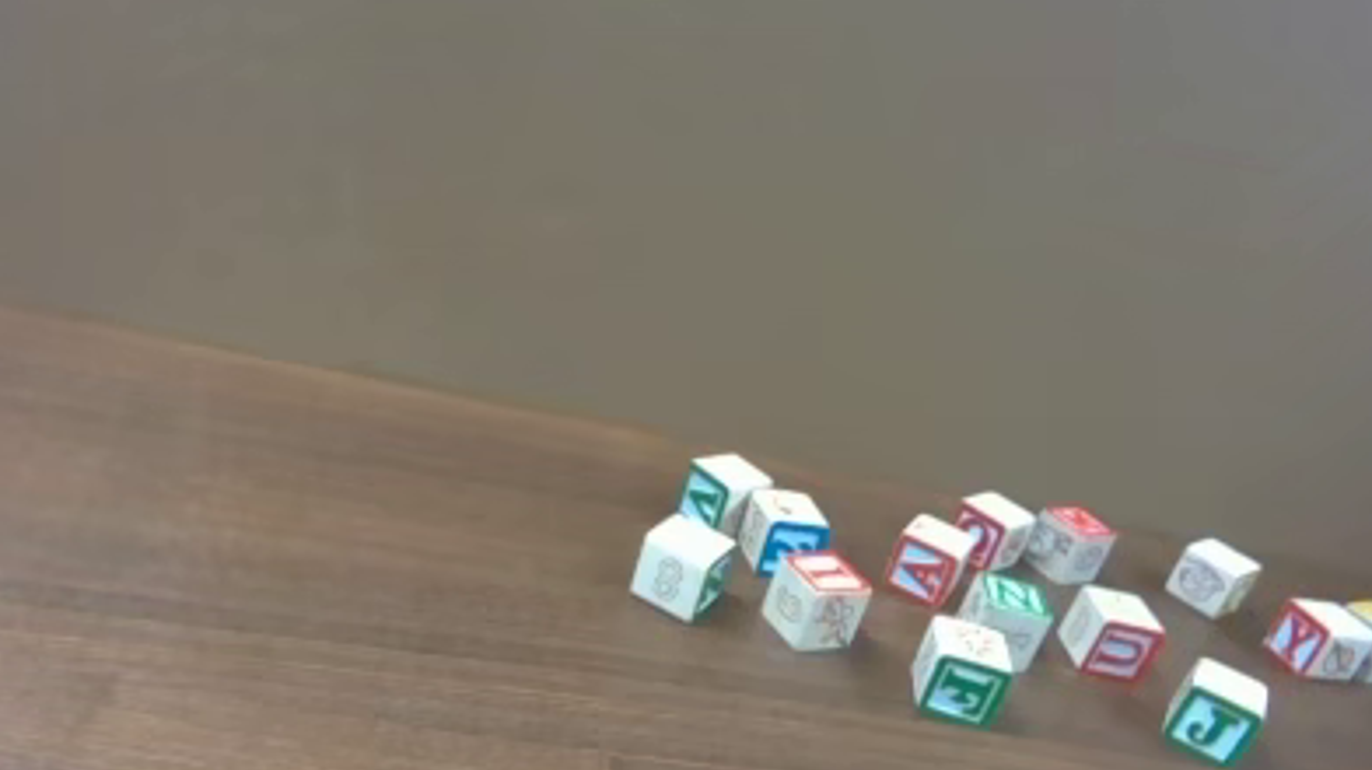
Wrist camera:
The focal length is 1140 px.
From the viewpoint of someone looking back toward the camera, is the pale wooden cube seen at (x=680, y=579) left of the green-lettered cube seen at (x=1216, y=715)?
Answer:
No.
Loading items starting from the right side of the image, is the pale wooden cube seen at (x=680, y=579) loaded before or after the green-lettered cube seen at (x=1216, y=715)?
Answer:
After.
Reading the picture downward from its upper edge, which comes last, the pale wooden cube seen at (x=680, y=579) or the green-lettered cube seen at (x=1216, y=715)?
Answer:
The green-lettered cube.
